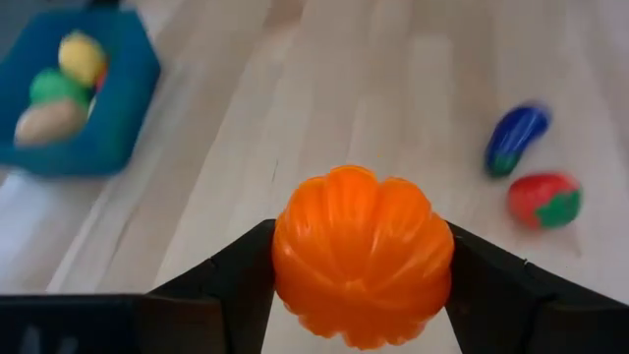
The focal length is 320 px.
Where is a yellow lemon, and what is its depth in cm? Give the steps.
Location: (82, 54)
Edge pixels: (69, 76), (92, 38)
Span in the image = √((92 − 69)² + (76 − 38)²) = 44 px
Actual span ≈ 4.9 cm
Depth = focal length × actual span / span in the image = 320 × 4.9 / 44 = 35.6 cm
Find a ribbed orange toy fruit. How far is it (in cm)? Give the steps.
Location: (364, 241)
Edge pixels: (275, 233), (450, 283)
Span in the image = √((450 − 275)² + (283 − 233)²) = 182 px
Actual span ≈ 4.7 cm
Depth = focal length × actual span / span in the image = 320 × 4.7 / 182 = 8.3 cm
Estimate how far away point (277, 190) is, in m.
0.290
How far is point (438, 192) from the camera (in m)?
0.275
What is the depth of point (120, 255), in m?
0.272
